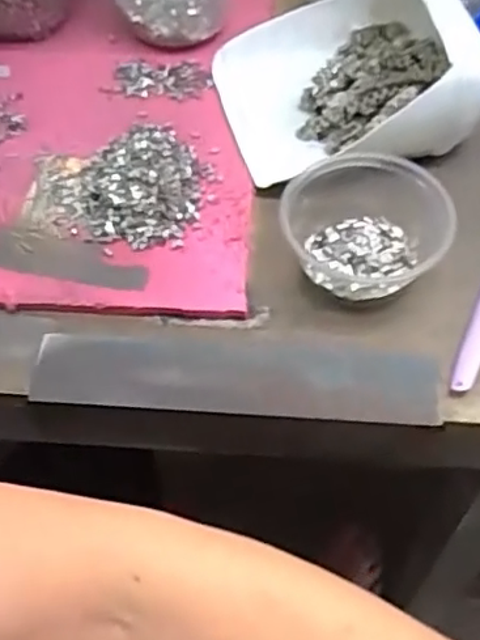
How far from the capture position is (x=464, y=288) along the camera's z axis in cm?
48.1

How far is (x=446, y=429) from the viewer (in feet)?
1.466

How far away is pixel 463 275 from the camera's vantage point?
0.486 metres

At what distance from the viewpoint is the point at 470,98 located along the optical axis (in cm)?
51.2

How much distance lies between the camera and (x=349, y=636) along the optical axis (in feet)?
0.916

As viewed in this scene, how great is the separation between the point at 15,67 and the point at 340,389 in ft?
1.306

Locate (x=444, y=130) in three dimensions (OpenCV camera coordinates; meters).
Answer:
(0.144, -0.133, 0.528)

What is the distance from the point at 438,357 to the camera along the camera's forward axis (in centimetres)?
45.9

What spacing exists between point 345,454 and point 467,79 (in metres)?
0.261

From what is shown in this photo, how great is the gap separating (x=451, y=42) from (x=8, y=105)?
0.334 meters

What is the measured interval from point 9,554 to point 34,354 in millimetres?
223

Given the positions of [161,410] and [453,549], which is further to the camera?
[453,549]

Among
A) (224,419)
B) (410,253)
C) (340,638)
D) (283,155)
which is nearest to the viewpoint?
(340,638)

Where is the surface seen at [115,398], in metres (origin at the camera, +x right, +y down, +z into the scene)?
(-0.075, 0.048, 0.447)

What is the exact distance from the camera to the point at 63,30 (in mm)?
630

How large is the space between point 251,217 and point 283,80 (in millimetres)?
130

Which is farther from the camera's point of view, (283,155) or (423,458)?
(283,155)

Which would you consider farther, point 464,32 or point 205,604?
point 464,32

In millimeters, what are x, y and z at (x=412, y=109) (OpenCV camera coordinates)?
(116, -141, 504)

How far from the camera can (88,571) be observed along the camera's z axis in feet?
0.900

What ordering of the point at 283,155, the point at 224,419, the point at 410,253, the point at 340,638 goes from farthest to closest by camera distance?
the point at 283,155 → the point at 410,253 → the point at 224,419 → the point at 340,638

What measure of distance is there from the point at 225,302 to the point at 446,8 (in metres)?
0.250

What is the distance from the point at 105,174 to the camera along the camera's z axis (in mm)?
532
